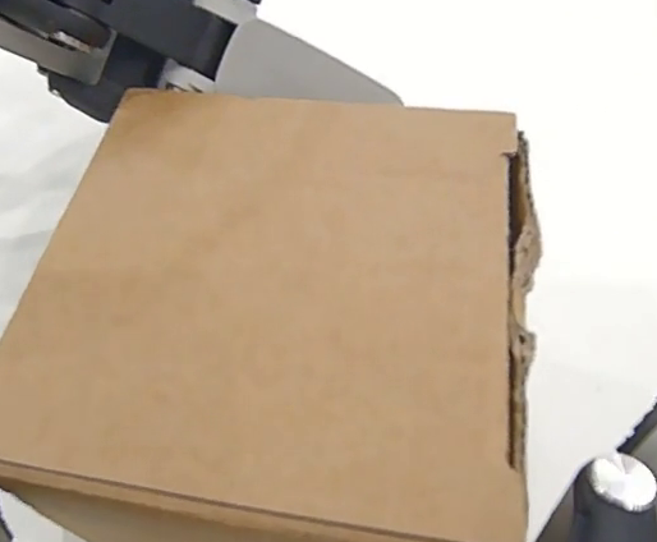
Estimate the distance from the camera to pixel (301, 185). Measured from the camera, pixel (301, 185) is 10.6 centimetres away.
How far into the scene is pixel (154, 219), counting from the camera? Pixel (154, 219) sits 10.4 centimetres from the camera.
Is pixel (133, 97) nearer the camera than pixel (602, 472) is? Answer yes or no. No
Of the two, pixel (8, 76) and pixel (462, 265), which one is farther back? Checking pixel (8, 76) against pixel (462, 265), the farther from the camera turns out to be pixel (8, 76).
What is the distance between the camera and pixel (230, 129)? In camera coordinates, pixel (230, 129) has a depth of 11.5 centimetres.
Now find how far pixel (230, 129) is from pixel (301, 185). The real-world distance between pixel (301, 185) and pixel (230, 129) is approximately 2.0 centimetres.
Can you estimate how far pixel (8, 76) is from pixel (133, 97)? The real-world distance between pixel (133, 97) and pixel (8, 76) is approximately 18.8 centimetres.
